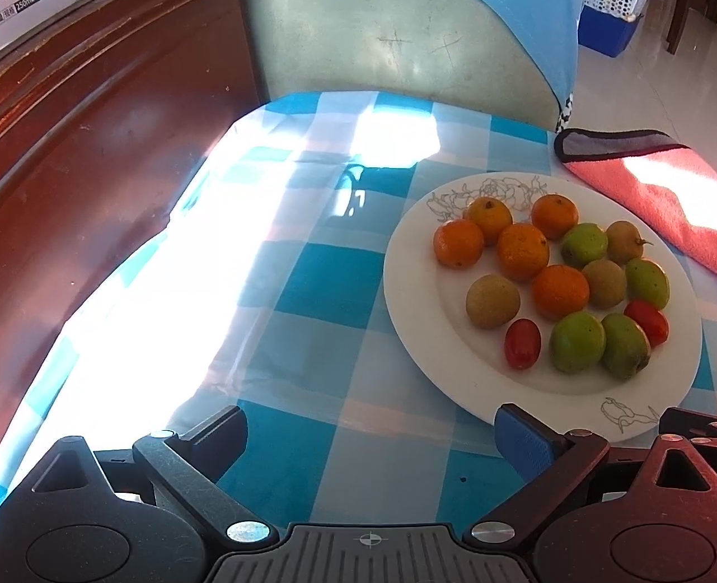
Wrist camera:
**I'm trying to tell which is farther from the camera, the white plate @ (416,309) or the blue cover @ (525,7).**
The blue cover.

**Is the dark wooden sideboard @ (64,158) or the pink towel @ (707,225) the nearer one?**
The dark wooden sideboard, I think.

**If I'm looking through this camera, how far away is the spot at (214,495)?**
Around 6.9 cm.

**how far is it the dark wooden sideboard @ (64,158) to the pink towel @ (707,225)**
Approximately 46.3 cm.

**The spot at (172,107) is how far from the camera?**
Around 28.5 cm.

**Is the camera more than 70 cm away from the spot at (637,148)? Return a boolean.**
False

